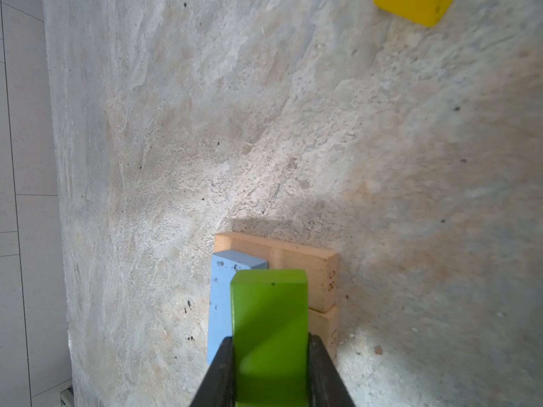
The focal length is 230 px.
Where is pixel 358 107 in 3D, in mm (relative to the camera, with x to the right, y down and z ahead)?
(40, -40, 107)

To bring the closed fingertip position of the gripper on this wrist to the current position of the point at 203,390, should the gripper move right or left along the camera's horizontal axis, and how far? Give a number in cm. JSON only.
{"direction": "left", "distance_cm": 1.9}

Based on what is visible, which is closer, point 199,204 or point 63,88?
point 199,204

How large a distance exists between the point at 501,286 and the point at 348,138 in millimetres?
78

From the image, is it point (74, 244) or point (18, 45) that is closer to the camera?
point (74, 244)

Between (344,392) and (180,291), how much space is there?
16.2 cm

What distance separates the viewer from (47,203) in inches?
17.00

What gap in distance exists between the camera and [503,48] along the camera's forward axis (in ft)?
0.26

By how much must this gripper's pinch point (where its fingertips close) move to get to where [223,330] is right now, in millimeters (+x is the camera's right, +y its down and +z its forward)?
(-25, 6, 26)

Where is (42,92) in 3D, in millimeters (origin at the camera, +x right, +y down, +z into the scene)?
(-427, -193, 444)

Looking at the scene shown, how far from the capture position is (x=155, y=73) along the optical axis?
20.8 cm

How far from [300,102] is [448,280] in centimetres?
10.1

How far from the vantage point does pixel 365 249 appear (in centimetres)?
10.4

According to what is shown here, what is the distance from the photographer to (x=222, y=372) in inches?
2.73

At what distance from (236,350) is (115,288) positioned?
254 mm

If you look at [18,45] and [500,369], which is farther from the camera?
[18,45]

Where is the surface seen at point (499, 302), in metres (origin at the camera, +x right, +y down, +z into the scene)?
(0.080, 0.033, 0.077)

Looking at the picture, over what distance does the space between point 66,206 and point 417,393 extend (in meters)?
0.49

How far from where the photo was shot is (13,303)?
15.13 inches

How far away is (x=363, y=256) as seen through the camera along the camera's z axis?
0.342ft

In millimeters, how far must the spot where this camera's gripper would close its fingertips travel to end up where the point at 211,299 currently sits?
45

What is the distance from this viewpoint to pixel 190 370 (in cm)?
18.2

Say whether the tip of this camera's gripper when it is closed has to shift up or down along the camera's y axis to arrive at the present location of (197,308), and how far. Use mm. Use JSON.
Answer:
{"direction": "down", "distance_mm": 21}

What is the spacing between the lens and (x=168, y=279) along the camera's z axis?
0.20 m

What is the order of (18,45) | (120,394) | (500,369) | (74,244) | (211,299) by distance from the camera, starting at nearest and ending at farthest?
(500,369) < (211,299) < (120,394) < (74,244) < (18,45)

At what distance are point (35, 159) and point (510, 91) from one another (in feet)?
2.04

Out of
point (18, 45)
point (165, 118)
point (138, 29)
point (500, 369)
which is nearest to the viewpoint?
point (500, 369)
